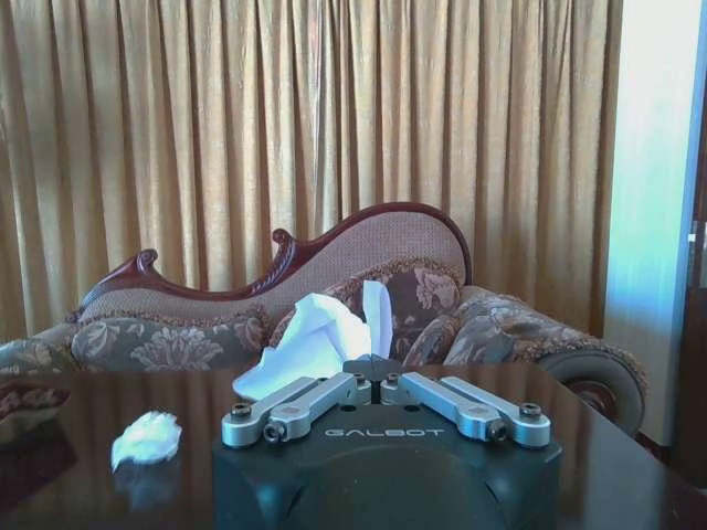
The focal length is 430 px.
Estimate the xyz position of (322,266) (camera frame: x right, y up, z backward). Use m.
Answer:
(-0.113, 0.005, -1.809)

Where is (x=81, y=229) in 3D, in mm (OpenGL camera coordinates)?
(-1444, 209, -2309)

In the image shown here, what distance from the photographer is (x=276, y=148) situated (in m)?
2.28

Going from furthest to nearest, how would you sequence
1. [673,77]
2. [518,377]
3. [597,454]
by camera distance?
[673,77] > [518,377] > [597,454]

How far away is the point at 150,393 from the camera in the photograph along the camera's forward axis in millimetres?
574

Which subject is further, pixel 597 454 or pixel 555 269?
pixel 555 269

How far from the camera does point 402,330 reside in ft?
5.13

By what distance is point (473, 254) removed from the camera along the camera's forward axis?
7.983 ft

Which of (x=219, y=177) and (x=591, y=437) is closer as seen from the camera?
(x=591, y=437)

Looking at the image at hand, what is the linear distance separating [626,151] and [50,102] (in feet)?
9.22

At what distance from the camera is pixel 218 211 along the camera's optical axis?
2.30 m

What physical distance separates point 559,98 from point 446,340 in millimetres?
1850

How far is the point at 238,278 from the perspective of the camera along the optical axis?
7.777 ft

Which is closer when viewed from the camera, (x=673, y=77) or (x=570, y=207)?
(x=673, y=77)

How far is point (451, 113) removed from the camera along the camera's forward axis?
235.1 cm

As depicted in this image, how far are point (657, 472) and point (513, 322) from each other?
0.88m

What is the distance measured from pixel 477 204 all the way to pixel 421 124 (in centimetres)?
54.2

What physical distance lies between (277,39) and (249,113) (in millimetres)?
404

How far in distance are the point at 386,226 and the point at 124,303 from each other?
1.11 m

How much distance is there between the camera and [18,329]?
91.36 inches

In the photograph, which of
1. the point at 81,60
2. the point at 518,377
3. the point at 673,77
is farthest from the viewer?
the point at 81,60

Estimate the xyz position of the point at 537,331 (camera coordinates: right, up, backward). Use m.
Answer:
(0.500, -0.170, -1.144)

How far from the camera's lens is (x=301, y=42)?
87.56 inches
